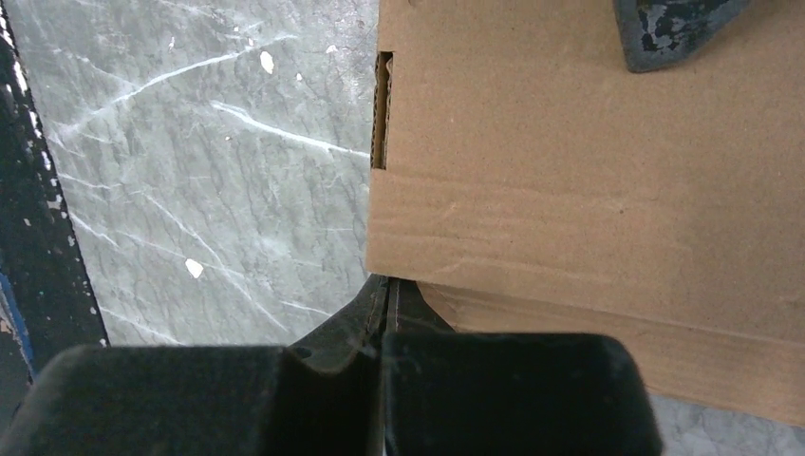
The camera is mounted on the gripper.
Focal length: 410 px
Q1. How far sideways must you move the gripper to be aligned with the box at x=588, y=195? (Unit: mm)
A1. Right 48 mm.

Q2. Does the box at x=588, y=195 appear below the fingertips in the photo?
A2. No.

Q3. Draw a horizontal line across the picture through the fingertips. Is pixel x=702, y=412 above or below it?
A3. Below.

